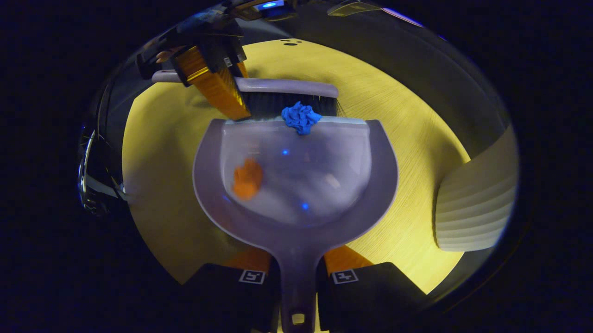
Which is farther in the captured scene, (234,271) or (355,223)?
(355,223)

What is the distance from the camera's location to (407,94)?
11.21 inches

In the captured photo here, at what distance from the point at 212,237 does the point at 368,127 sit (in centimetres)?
24.7

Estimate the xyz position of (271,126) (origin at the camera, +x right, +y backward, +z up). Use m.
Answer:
(-0.030, -0.163, 0.057)

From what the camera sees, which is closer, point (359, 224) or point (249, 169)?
point (359, 224)

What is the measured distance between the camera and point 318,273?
2.87 inches

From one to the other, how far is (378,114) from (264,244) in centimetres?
30.0

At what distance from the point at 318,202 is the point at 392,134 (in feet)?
0.666

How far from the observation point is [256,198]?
0.469ft

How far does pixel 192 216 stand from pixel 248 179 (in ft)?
0.336

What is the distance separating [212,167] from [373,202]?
0.165 meters

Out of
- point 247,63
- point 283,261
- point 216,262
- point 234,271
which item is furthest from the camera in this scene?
point 247,63

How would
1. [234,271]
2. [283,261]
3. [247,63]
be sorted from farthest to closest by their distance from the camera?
[247,63]
[283,261]
[234,271]

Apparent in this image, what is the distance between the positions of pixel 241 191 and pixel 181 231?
12.1 cm

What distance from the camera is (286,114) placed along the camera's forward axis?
15.3cm

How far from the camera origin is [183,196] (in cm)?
15.6

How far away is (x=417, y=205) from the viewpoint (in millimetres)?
172

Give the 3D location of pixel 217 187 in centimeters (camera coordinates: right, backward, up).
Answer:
(-8.2, -13.5, -2.0)

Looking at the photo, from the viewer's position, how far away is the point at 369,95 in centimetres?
26.2

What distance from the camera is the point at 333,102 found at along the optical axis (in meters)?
0.170

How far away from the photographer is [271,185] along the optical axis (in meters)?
0.148

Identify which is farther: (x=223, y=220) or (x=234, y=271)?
(x=223, y=220)

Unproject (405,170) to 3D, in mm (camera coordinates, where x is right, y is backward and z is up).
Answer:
(175, -195, -1)
